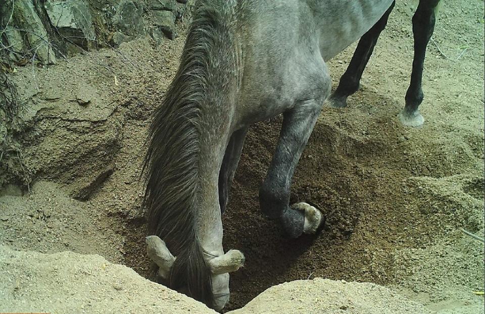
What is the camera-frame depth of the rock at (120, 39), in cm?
362.9
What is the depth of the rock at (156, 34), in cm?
388.5
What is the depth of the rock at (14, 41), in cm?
286.3
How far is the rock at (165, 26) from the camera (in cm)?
395.5
